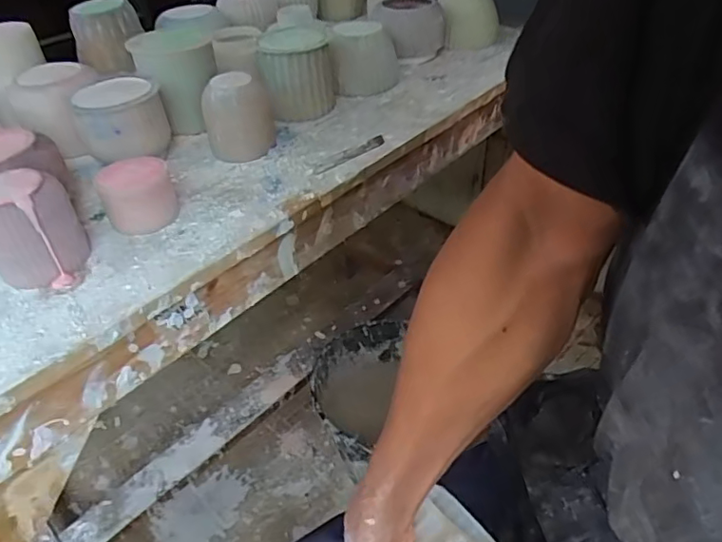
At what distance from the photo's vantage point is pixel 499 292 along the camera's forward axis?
30.4 centimetres

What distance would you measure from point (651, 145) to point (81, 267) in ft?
1.477

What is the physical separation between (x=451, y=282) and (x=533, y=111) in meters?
0.112

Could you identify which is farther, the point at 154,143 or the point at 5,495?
the point at 154,143

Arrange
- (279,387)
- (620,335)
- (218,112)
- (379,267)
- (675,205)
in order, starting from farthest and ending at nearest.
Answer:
(379,267)
(279,387)
(218,112)
(620,335)
(675,205)

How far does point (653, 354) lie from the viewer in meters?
0.236

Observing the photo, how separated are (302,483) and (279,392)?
19.1 cm

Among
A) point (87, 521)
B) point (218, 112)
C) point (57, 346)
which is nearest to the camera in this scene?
point (57, 346)

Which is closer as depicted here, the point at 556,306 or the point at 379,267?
the point at 556,306

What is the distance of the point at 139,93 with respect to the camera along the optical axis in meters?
0.566

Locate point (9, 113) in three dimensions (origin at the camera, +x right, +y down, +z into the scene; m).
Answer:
(-0.396, -0.177, 0.615)

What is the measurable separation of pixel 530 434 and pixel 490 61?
56.2 centimetres

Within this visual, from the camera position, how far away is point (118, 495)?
968 mm

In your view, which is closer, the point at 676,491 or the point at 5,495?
the point at 676,491

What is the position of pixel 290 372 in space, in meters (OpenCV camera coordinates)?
(-0.149, 0.212, 1.149)

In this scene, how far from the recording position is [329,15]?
0.993m

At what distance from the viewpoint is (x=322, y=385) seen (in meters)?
1.054

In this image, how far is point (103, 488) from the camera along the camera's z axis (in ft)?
3.710

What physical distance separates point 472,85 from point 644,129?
0.572 meters

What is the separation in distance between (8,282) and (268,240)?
225 mm

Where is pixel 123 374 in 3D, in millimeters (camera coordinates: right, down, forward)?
(-208, 91, 481)

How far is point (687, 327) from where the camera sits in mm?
212

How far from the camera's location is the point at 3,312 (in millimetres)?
446
